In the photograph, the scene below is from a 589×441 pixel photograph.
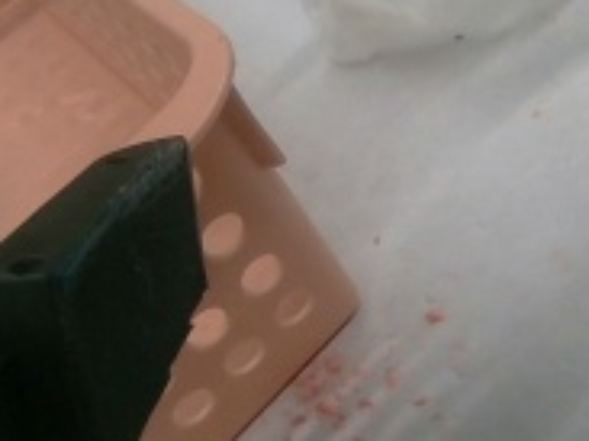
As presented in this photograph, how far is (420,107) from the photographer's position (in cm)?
20.5

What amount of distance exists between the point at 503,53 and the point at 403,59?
0.033 metres

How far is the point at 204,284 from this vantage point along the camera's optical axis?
106 millimetres

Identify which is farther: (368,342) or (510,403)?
(368,342)

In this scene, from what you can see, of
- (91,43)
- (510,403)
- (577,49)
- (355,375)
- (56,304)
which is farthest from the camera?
(91,43)

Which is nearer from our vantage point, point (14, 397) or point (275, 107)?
point (14, 397)

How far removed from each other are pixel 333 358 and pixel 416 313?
23mm

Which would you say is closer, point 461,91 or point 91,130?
point 461,91

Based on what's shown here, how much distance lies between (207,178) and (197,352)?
0.132 ft

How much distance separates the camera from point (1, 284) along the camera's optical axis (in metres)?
0.075

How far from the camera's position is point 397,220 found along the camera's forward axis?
18.5cm

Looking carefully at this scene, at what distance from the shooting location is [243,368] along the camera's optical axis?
0.157 m

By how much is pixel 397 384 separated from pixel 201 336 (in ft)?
0.155

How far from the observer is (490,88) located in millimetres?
197

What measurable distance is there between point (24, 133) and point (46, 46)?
0.165 ft

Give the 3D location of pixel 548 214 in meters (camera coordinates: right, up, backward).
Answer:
(0.063, 0.002, -0.166)

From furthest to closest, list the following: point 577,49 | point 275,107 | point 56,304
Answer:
point 275,107, point 577,49, point 56,304

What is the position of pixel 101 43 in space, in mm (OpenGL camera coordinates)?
(-60, 57, -237)

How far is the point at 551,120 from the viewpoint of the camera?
18.1cm

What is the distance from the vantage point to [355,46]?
0.766 ft

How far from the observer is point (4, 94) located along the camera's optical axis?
1.012 feet

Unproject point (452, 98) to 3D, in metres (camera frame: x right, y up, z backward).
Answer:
(0.047, 0.036, -0.202)

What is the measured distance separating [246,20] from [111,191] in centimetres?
19.5
